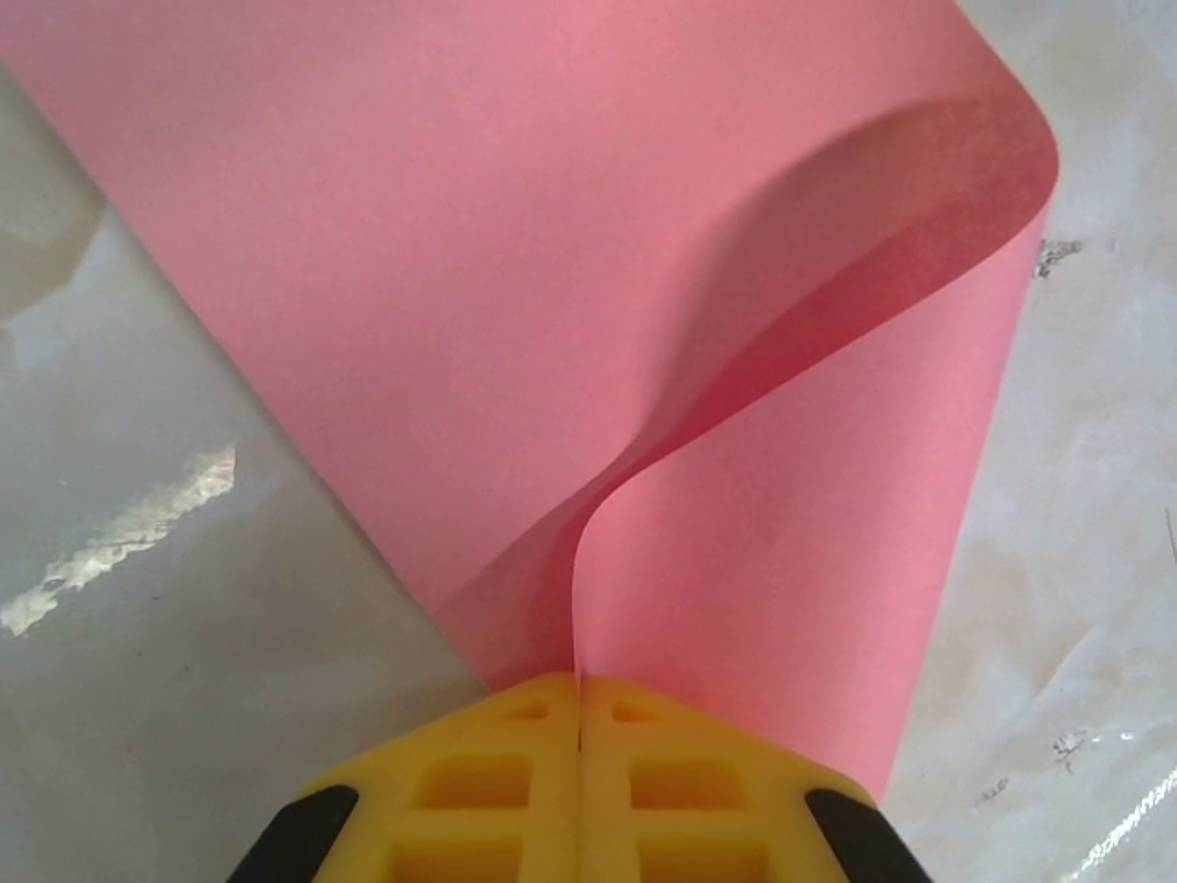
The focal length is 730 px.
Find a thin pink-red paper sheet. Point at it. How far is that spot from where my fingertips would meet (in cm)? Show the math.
Where the fingertips would meet: at (582, 711), depth ≈ 9.4 cm
Thin pink-red paper sheet: at (622, 298), depth ≈ 8.7 cm
Forward = object depth - fingertip depth = 8.7 - 9.4 = -0.7 cm
Right of the fingertips ≈ 0.5 cm
Down from the fingertips ≈ -5.2 cm
Total distance = √(forward² + right² + down²) = √((-0.7)² + 0.5² + (-5.2)²) = 5.3 cm
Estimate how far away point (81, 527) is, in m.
0.07
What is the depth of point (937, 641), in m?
0.11
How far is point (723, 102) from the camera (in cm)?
8.7
